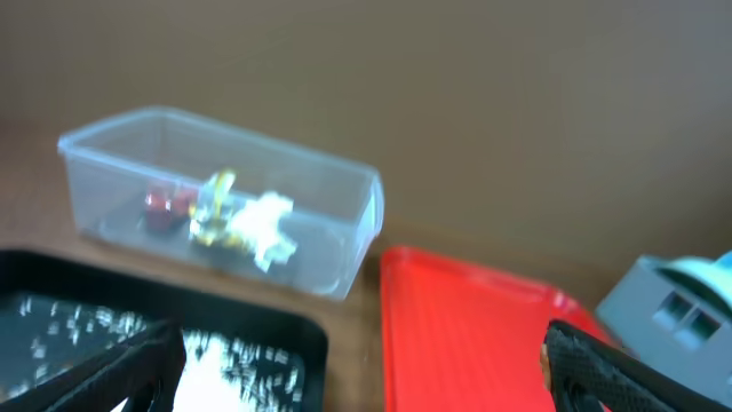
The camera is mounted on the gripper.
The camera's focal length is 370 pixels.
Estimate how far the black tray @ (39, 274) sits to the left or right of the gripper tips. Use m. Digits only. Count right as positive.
-0.261
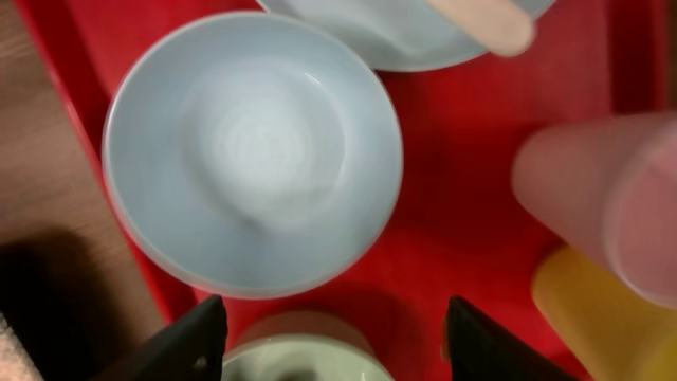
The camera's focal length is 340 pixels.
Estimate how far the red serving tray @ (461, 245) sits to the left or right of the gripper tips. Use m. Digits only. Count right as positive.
0.075
